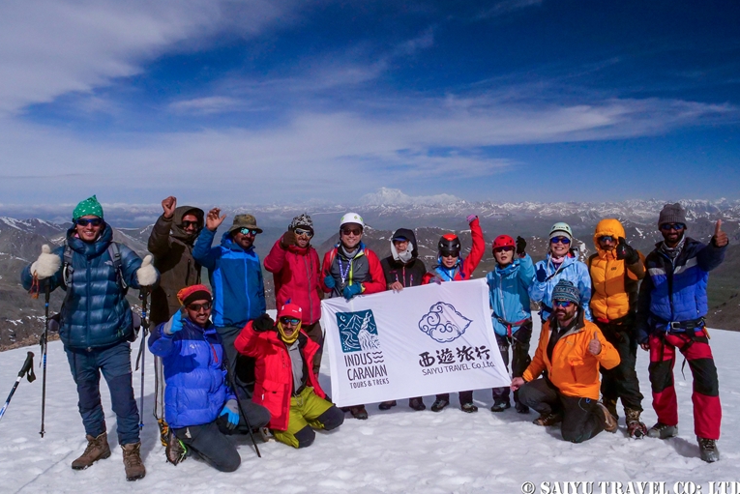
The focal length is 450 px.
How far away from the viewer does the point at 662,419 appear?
690 cm

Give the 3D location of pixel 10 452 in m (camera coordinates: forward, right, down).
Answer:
(7.02, -5.62, 3.22)

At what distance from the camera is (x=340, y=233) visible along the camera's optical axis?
8110 mm

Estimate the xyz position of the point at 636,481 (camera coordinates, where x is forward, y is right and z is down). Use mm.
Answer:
(5691, 3383, 2981)

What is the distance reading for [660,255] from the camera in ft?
22.1

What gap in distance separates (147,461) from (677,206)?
8.43 metres

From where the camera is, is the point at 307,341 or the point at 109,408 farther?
the point at 109,408

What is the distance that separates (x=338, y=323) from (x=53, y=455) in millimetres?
4820

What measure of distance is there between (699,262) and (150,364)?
14.2 m

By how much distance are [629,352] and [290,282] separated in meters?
5.61

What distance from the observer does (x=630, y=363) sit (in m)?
7.01

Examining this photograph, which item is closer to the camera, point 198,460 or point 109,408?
point 198,460

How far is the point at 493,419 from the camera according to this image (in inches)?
311

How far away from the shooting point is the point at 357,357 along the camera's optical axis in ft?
26.7

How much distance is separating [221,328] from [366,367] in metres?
2.63

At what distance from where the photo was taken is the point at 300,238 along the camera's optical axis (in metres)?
7.58

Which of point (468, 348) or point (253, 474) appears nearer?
point (253, 474)

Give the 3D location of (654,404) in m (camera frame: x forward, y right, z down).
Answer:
(6.91, 4.38, 2.43)

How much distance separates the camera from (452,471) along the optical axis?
6111mm

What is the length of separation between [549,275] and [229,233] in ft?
17.5

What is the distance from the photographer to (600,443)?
6.75 meters
